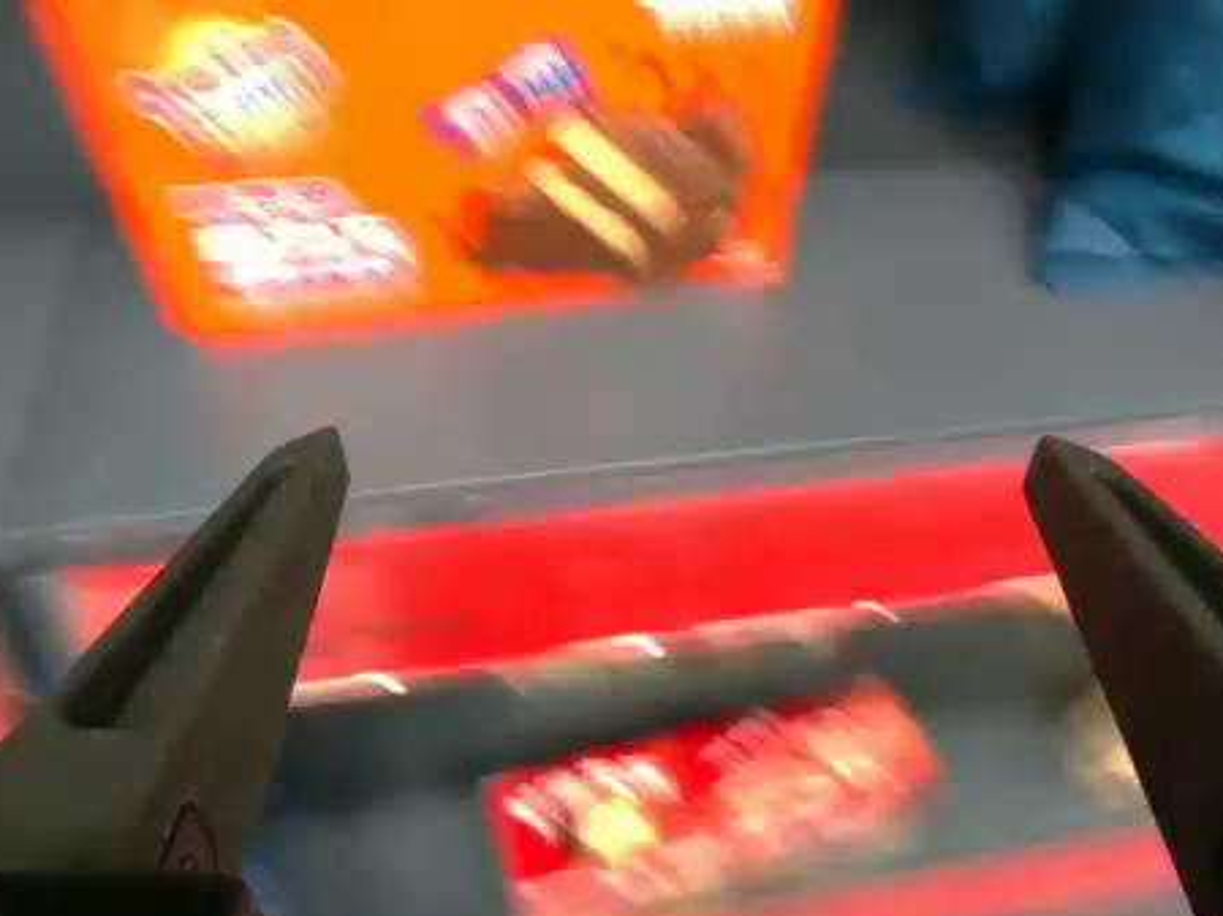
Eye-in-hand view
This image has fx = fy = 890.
Lengthwise, the red packet located at column 672, row 816 comes in at around 0.272 meters.
Measured across, the red packet located at column 672, row 816 comes to 0.096 meters.
The z-distance from the camera to the red packet located at column 672, row 816 is 0.531 meters.
